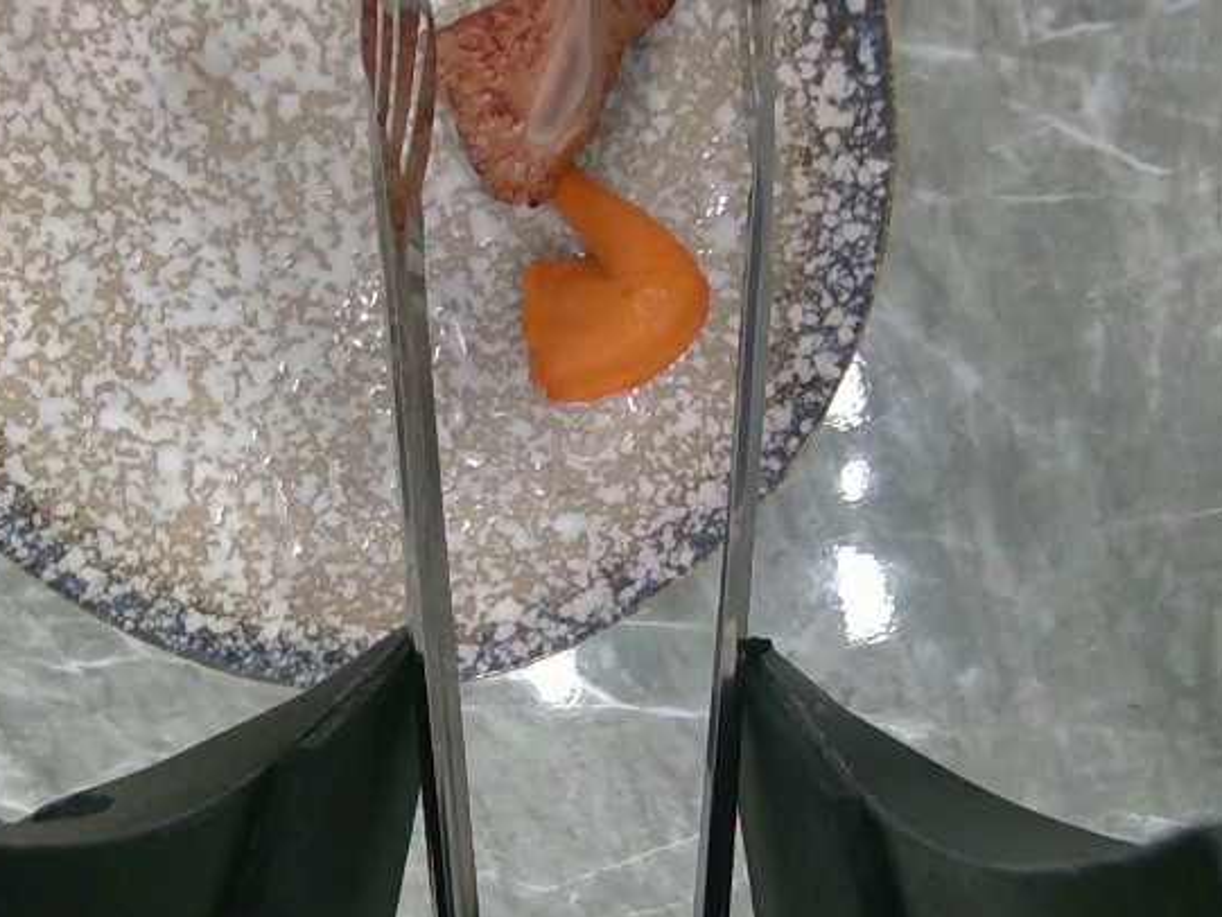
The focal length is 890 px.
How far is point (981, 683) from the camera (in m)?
0.29
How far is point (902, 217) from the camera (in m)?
0.25
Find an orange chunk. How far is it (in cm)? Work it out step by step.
Location: (613, 315)
Edges: (547, 389), (652, 220)
Apparent size = sqrt((652 - 547)^2 + (389 - 220)^2) = 199 px
Actual size ≈ 5.0 cm
Depth = focal length * actual size / apparent size = 890 * 5.0 / 199 = 22.4 cm
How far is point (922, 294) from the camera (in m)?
0.25
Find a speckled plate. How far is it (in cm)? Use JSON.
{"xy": [147, 396], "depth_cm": 24.2}
